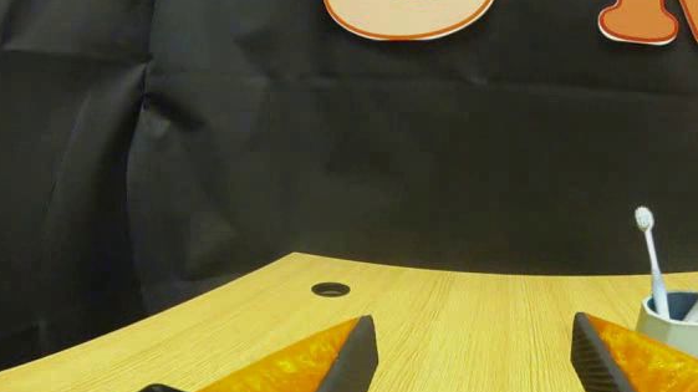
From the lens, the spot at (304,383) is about 0.11 m away.
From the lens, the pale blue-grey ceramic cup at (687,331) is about 0.21 m away.
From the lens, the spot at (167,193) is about 0.60 m away.
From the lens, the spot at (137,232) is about 0.59 m away.
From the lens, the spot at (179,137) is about 0.59 m away.
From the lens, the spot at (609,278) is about 0.49 m away.
